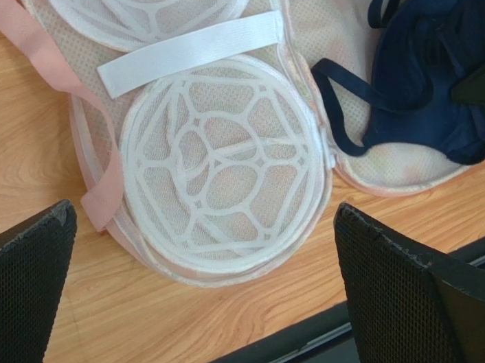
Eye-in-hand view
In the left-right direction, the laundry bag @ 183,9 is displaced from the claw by 17 millimetres left.
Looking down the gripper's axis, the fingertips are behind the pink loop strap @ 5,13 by 162 millimetres.
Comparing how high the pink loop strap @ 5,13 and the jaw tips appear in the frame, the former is higher.
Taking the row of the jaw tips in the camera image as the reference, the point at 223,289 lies below it.
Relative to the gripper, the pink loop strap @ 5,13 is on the left.
